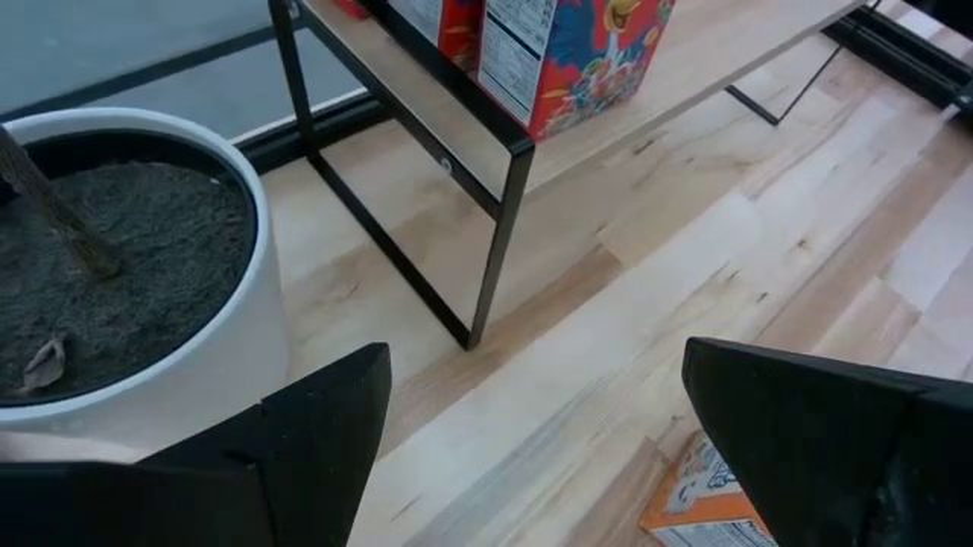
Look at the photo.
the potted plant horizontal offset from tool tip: 139 mm left.
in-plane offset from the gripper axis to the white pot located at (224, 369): 114 mm left / 43 mm down.
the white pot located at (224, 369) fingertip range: 140 mm.
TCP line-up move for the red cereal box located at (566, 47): 18 mm right / 74 mm up.
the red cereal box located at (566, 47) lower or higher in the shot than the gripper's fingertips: Higher.
